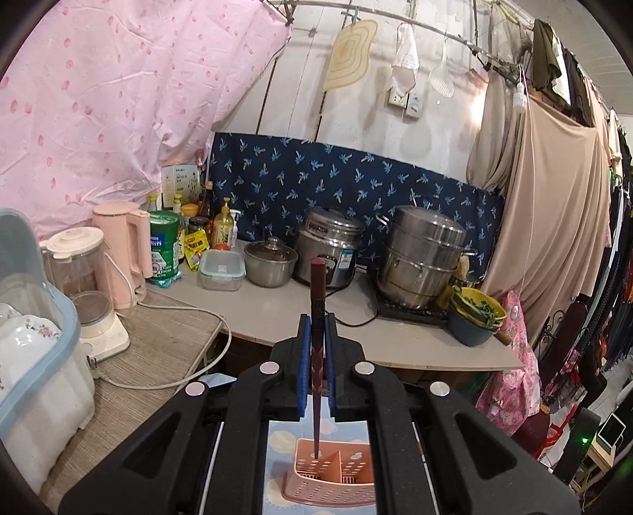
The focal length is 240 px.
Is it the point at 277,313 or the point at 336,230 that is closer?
the point at 277,313

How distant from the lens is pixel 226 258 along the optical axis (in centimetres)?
79.0

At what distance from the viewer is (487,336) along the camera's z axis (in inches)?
26.60

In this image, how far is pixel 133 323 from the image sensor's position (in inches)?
17.07

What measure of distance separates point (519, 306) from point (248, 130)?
5.252 ft

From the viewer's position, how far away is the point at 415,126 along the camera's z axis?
1.010 metres

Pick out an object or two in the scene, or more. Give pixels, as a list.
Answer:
- dark maroon chopstick (317, 341)
- pink perforated plastic utensil caddy (336, 472)

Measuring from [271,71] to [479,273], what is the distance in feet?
4.642

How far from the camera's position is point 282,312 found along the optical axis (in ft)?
2.292

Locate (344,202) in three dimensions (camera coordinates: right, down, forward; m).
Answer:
(0.118, -0.236, 1.043)

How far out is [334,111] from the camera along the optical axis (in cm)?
100.6

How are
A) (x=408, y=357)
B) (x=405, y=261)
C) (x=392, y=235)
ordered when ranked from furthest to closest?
(x=392, y=235) → (x=405, y=261) → (x=408, y=357)

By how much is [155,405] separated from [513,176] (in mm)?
1485

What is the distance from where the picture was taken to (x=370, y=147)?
3.476 feet

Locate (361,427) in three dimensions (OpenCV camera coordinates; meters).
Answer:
(0.092, 0.354, 0.409)

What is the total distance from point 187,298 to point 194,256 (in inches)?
9.19

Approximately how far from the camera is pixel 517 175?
818 mm

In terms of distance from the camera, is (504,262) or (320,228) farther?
(504,262)
